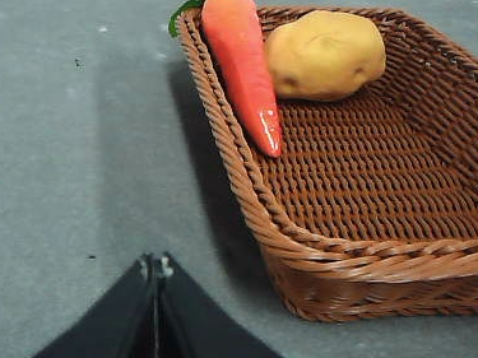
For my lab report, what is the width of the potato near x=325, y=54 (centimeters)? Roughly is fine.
Close to 9 cm.
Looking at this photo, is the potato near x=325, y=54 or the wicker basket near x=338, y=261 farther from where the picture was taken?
The potato, I'd say.
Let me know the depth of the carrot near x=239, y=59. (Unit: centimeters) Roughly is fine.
I'd estimate 39 cm.
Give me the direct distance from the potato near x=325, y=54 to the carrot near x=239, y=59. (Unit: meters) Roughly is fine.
Close to 0.06 m.
